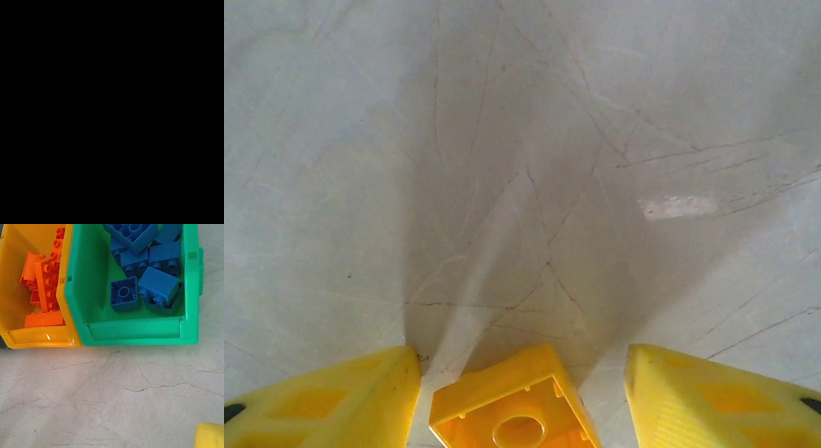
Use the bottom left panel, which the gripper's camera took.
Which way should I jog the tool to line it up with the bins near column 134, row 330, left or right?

right

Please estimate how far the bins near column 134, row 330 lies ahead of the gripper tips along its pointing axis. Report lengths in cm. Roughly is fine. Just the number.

13

